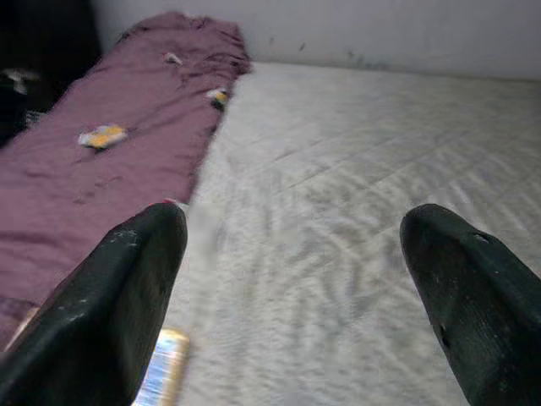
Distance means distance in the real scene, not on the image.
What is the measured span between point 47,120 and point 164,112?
273 millimetres

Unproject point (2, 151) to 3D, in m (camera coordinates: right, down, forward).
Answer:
(-0.564, -0.111, 0.712)

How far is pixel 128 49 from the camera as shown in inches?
42.02

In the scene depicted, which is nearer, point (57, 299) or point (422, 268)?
point (57, 299)

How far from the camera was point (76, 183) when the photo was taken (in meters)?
0.619

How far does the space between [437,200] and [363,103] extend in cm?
45.2

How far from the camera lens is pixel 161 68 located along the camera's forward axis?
100.6 centimetres

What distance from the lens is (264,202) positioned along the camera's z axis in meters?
0.627

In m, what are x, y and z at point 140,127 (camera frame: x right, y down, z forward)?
(-0.303, -0.177, 0.783)

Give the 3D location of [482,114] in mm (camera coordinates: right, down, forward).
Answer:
(608, -262, 991)

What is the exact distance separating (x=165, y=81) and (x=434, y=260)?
1.006 metres

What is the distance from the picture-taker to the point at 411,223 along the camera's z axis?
0.304 ft

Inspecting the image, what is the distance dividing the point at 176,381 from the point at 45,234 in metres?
0.302

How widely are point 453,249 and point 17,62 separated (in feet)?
4.242

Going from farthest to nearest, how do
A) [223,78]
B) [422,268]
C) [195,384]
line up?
[223,78], [195,384], [422,268]

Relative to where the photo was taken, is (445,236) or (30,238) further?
(30,238)

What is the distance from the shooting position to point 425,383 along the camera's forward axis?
0.388 meters

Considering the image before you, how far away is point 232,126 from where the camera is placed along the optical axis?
85.3cm

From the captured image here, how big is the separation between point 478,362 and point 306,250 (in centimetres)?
47.3

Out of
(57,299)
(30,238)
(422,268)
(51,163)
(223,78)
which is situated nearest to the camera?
(57,299)

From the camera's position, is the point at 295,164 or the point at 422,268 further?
the point at 295,164

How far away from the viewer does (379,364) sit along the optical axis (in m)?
0.403

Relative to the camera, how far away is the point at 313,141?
815 mm
